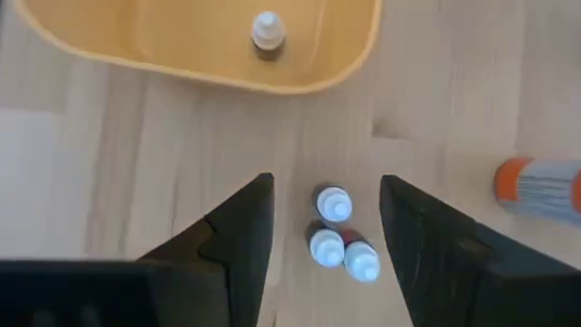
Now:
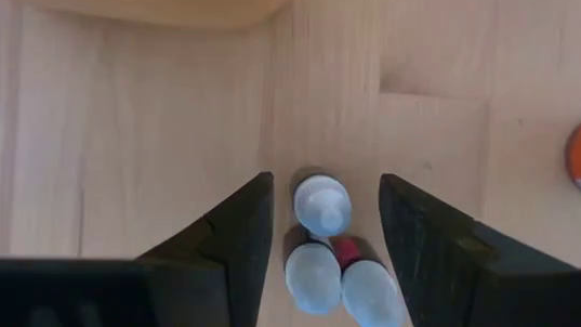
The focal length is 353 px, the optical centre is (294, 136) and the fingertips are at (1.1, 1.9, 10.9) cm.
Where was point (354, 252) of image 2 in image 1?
[354, 237]
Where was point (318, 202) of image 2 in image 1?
[331, 203]
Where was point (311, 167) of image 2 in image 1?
[327, 182]
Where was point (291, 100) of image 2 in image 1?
[315, 139]
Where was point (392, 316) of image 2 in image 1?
[375, 274]
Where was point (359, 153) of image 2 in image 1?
[359, 173]
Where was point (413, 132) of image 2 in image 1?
[394, 161]
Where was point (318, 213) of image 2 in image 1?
[332, 210]
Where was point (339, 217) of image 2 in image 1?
[345, 211]
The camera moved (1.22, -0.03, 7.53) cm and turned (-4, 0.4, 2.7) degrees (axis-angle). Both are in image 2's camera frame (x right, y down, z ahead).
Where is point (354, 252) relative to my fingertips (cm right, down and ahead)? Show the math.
Match in image 1: (354, 237)
Lens distortion: small
Without the rotation = (354, 237) rotated by (4, -0.4, -2.7) degrees = (355, 208)
Disparity in y = 208 - 252 = -44 px
Pixels from centre = 208 - 136 = 72 px
Depth = (focal length * move down - pixels from centre * move ahead) / disparity = (353 * (-0.03) - 72 * 7.53) / (-44) = (-10.59 - 542.16) / (-44) = -552.75 / (-44) = 12.6 cm
Right of the camera = (x - centre x) * depth / focal length = (354 - 294) * 12.6 / 353 = 2.1 cm
Down from the camera = (y - centre y) * depth / focal length = (252 - 136) * 12.6 / 353 = 4.1 cm
From the fingertips = (right, down, depth) - fingertips = (2.1, 4.1, 12.6) - (1.1, 1.9, 10.9) = (1.0, 2.2, 1.7) cm
Between the fingers? no
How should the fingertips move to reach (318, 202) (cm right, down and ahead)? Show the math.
Match in image 1: (331, 203)
Lens distortion: small
Without the rotation = (331, 203) rotated by (4, -0.4, -2.7) degrees = (331, 176)
Disparity in y = 176 - 202 = -26 px
Pixels from centre = 176 - 136 = 40 px
Depth = (focal length * move down - pixels from centre * move ahead) / disparity = (353 * (-0.03) - 40 * 7.53) / (-26) = (-10.59 - 301.2) / (-26) = -311.79 / (-26) = 12.0 cm
Right of the camera = (x - centre x) * depth / focal length = (318 - 294) * 12.0 / 353 = 0.8 cm
Down from the camera = (y - centre y) * depth / focal length = (202 - 136) * 12.0 / 353 = 2.2 cm
From the fingertips = (right, down, depth) - fingertips = (0.8, 2.2, 12.0) - (1.1, 1.9, 10.9) = (-0.3, 0.3, 1.1) cm
Between the fingers? maybe
